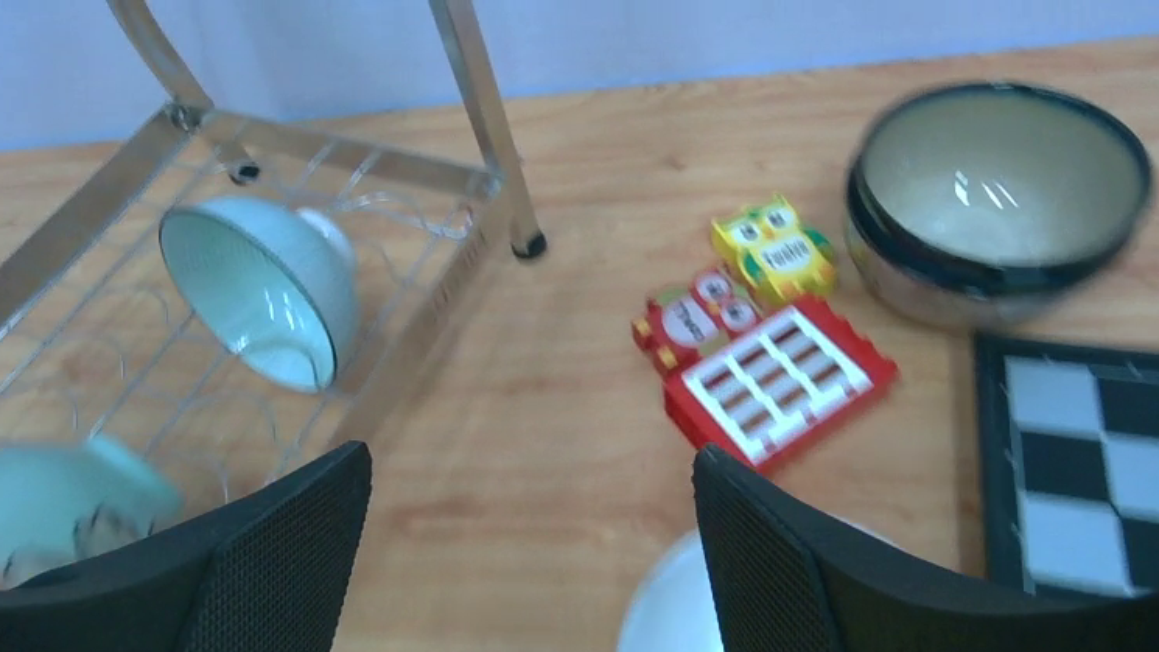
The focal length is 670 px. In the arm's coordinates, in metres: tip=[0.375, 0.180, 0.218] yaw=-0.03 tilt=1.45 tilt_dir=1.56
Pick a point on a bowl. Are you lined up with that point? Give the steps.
Bowl: at (1001, 175)
Going straight down, the gripper lands at: (627, 643)
Gap right in the picture: about 0.201 m
Gap up in the picture: about 0.190 m
Picture right, in the arm's axes = (cos(yaw), sin(yaw)) = (cos(-0.03), sin(-0.03)) = (1.000, -0.030)
Picture up, in the arm's axes = (-sin(yaw), cos(yaw)) = (0.030, 1.000)
Move = gap right * picture right + gap up * picture up = 0.201 * (1.000, -0.030) + 0.190 * (0.030, 1.000) = (0.207, 0.184) m
New position = tip + move = (0.375, 0.180) + (0.207, 0.184) = (0.582, 0.364) m
Distance to move = sqrt(0.207^2 + 0.184^2) = 0.277 m
Lined up (within 0.02 m)? 0.277 >= 0.02, so no
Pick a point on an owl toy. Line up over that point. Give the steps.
Owl toy: at (775, 252)
Going straight down, the gripper lands at: (627, 643)
Gap right in the picture: about 0.101 m
Gap up in the picture: about 0.204 m
Picture right, in the arm's axes = (cos(yaw), sin(yaw)) = (cos(-0.03), sin(-0.03)) = (1.000, -0.030)
Picture up, in the arm's axes = (-sin(yaw), cos(yaw)) = (0.030, 1.000)
Move = gap right * picture right + gap up * picture up = 0.101 * (1.000, -0.030) + 0.204 * (0.030, 1.000) = (0.107, 0.201) m
New position = tip + move = (0.375, 0.180) + (0.107, 0.201) = (0.482, 0.381) m
Distance to move = sqrt(0.107^2 + 0.201^2) = 0.228 m
Lined up before moving (within 0.02 m)? 0.228 >= 0.02, so no
